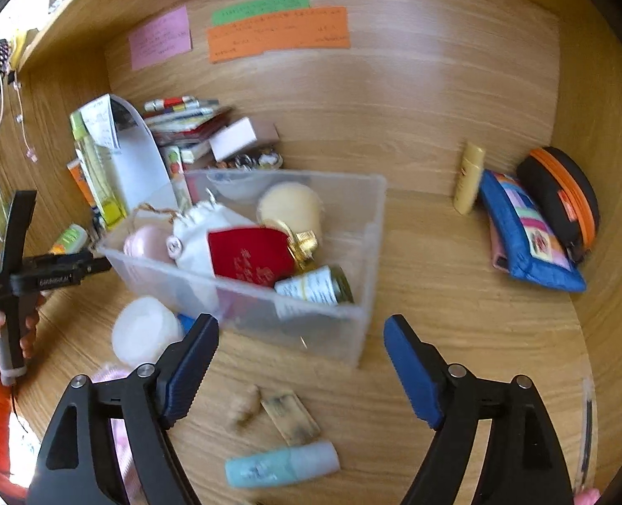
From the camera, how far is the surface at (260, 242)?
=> About 7.8 inches from the camera.
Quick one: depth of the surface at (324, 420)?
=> Its depth is about 5.9 inches.
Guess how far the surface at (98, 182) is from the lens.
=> Roughly 11.6 inches.
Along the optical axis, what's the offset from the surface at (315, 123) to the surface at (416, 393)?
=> Around -10.3 inches, I think.
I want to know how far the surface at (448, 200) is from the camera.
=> Around 13.6 inches.
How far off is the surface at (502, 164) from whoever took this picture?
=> Close to 11.4 inches.
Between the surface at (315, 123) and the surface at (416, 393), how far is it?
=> Best guess: 13.9 inches.
